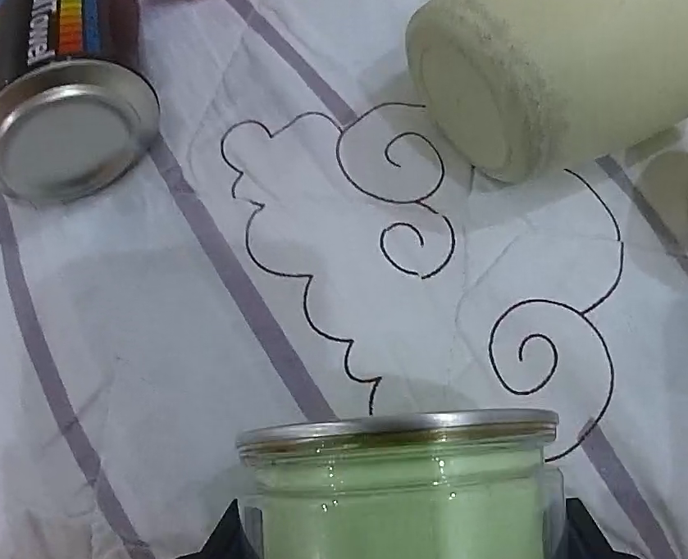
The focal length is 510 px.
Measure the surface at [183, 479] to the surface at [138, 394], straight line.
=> About 0.028 m.
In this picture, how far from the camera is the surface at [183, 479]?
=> About 0.128 m.
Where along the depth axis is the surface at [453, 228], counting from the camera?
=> About 0.149 m.
